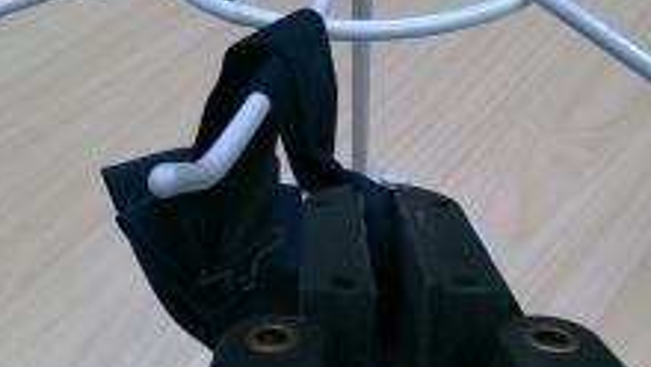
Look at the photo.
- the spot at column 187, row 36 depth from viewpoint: 43.1 centimetres.
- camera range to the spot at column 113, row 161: 36.6 centimetres.
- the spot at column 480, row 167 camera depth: 36.0 centimetres.
